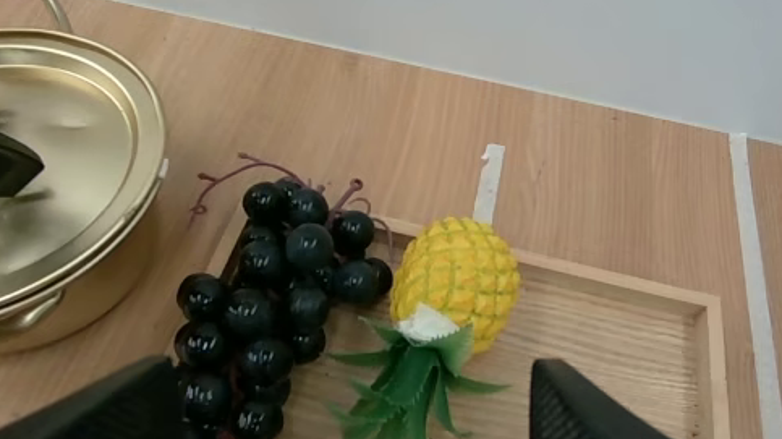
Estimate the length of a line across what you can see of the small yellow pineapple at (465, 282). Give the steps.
Actual size ≈ 5.2 cm
Endpoints: (404, 259), (513, 300)
Apparent size = √((513 − 404)² + (300 − 259)²) = 116 px
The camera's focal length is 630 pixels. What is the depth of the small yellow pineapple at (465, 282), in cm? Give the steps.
Depth = focal length × actual size ÷ apparent size = 630 × 5.2 ÷ 116 = 28.2 cm
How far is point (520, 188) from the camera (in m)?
0.389
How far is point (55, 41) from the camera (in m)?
0.325
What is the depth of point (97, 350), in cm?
30.7
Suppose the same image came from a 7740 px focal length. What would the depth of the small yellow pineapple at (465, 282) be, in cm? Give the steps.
Depth = focal length × actual size ÷ apparent size = 7740 × 5.2 ÷ 116 = 347.0 cm
